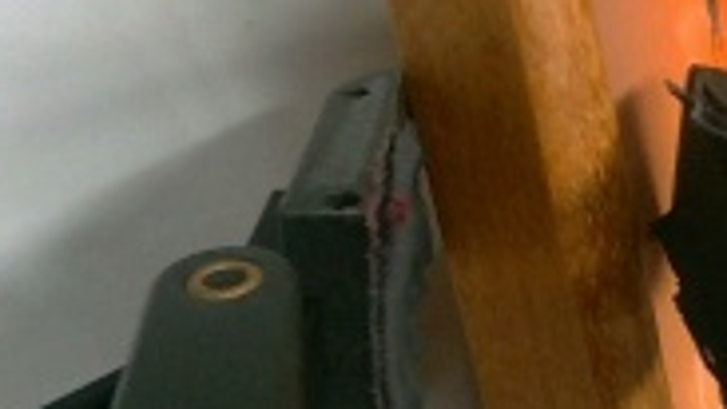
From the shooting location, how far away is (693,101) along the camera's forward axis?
9.2cm

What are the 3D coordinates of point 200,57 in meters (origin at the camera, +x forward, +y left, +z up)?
(0.145, 0.026, 0.025)

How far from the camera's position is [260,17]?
6.06 inches

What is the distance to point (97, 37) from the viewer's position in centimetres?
13.9

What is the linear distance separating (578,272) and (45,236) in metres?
0.074

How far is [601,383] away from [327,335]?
2.9 cm

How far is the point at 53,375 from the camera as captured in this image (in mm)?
116

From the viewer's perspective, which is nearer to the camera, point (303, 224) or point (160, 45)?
point (303, 224)

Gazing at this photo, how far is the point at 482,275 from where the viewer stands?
0.094m

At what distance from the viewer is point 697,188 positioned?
8.9 cm

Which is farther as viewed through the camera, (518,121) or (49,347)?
(49,347)

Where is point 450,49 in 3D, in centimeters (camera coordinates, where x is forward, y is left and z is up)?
(8.7, -0.9, 1.6)

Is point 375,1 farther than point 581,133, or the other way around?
point 375,1

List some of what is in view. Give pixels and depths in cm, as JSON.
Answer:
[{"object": "wooden rail", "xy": [502, 136], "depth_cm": 8.6}]

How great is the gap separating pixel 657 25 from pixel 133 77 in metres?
0.080

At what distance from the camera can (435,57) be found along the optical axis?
3.49 inches

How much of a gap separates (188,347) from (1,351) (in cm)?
5.9

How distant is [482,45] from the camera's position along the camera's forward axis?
8.3 centimetres
